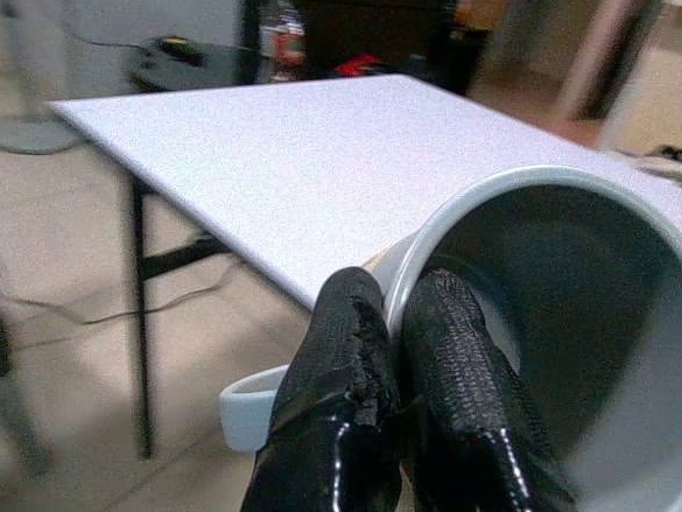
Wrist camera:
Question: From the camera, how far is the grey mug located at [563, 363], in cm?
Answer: 12.9cm from the camera.

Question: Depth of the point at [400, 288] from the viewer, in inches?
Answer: About 3.4in.

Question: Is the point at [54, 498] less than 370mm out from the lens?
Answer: no

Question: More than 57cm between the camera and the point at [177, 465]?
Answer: yes

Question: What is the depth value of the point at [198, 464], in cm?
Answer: 87.4cm, roughly.

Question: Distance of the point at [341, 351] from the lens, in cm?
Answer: The camera is 6.5cm from the point at [341, 351].

